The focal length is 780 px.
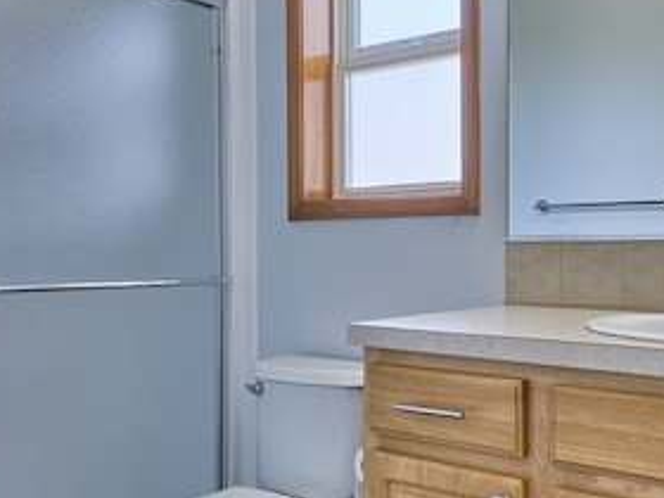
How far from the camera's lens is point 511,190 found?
1893mm

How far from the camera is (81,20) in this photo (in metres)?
2.35

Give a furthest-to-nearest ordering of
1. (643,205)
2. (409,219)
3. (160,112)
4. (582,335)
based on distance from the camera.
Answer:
(160,112) > (409,219) > (643,205) > (582,335)

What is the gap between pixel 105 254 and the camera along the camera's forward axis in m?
2.38

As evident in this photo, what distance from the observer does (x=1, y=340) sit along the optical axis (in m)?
2.18

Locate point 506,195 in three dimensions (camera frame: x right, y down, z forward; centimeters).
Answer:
(44, -13, 191)

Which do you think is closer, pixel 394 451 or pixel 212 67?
pixel 394 451

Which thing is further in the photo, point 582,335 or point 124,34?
point 124,34

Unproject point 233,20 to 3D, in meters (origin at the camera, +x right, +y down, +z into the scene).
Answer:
(-0.29, -0.72, 2.59)

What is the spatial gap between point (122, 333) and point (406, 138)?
100 centimetres

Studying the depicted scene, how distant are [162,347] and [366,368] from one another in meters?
1.15

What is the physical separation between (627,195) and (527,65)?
1.35 feet

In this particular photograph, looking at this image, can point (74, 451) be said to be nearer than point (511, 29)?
No

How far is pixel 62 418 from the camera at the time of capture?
2.27 m

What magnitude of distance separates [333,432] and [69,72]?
1221 millimetres

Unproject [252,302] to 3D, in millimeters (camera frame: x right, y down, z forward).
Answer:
(-238, 172, 2554)

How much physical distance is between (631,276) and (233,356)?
1362 millimetres

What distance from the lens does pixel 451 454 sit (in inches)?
53.0

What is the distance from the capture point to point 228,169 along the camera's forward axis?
2.62 m

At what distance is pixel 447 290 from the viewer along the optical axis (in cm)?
203

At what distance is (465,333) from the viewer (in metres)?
1.31

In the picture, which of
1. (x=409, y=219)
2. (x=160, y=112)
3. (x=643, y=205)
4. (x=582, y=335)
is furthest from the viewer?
(x=160, y=112)

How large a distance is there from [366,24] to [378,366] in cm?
129
